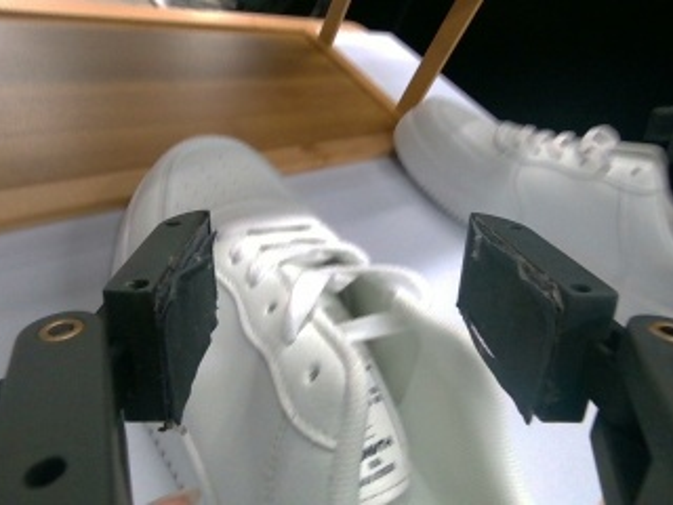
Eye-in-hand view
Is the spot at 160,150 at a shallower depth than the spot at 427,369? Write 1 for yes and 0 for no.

0

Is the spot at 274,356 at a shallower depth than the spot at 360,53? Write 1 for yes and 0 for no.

1

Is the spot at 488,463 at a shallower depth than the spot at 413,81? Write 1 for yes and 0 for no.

1

